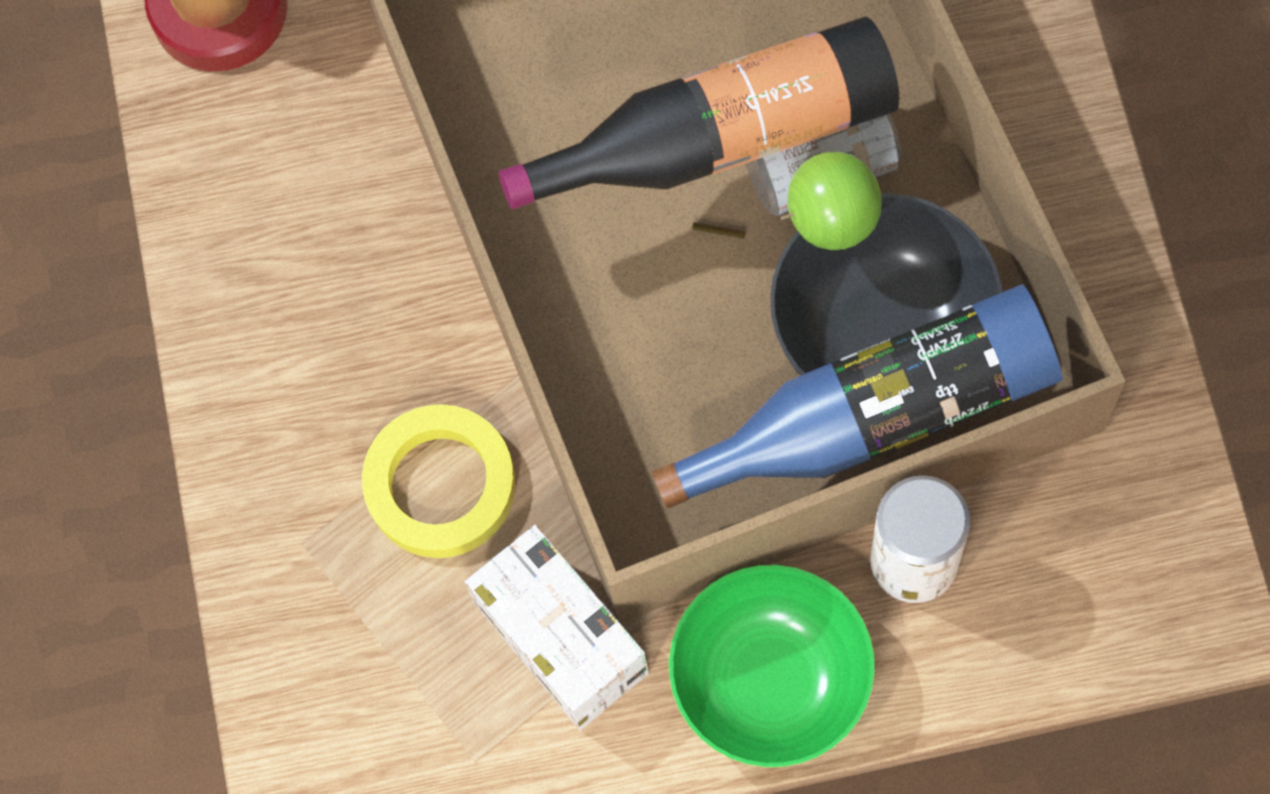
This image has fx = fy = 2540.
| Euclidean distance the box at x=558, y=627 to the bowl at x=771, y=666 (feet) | 0.6 |
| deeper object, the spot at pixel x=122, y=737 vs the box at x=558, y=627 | spot at pixel x=122, y=737 |
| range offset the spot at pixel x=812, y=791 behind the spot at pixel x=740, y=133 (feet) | 2.8 |
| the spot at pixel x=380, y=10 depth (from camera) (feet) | 6.4 |
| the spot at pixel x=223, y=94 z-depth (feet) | 6.8 |
